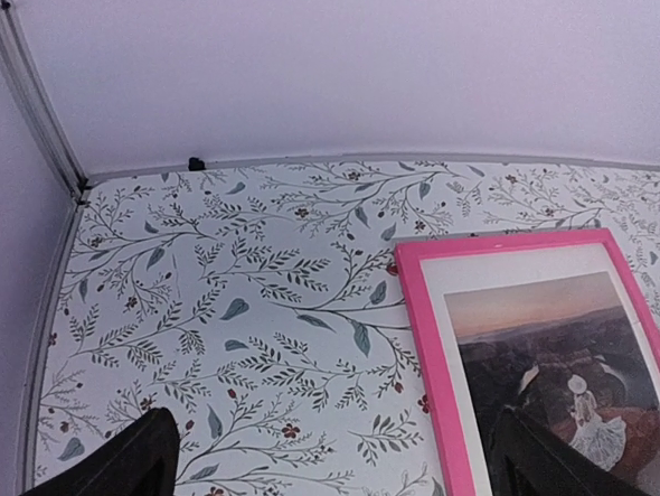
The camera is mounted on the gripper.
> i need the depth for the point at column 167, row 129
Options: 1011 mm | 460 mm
460 mm
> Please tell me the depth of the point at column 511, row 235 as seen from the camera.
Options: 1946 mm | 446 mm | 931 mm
446 mm
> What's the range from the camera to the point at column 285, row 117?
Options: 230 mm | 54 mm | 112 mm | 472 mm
472 mm
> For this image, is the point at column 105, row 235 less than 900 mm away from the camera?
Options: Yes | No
Yes
